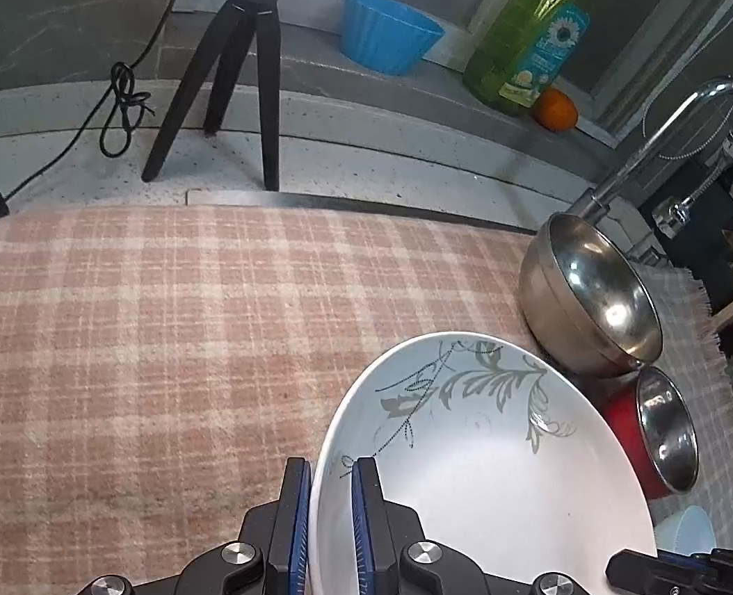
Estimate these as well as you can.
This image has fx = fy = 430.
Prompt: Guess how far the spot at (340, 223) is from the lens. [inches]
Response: Looks like 12.7 in.

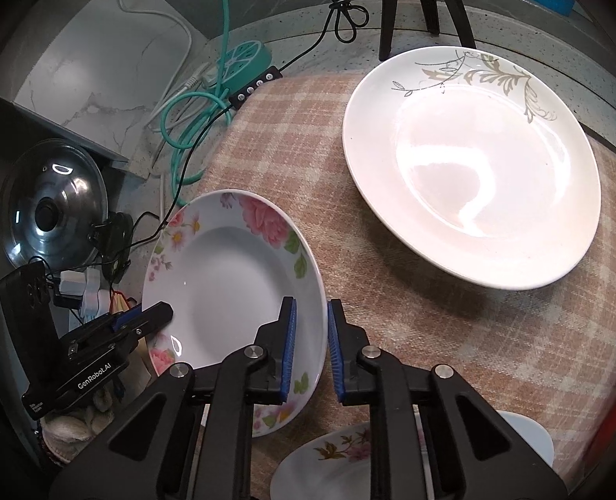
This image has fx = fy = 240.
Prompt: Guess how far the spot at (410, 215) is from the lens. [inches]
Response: Looks like 4.4 in.

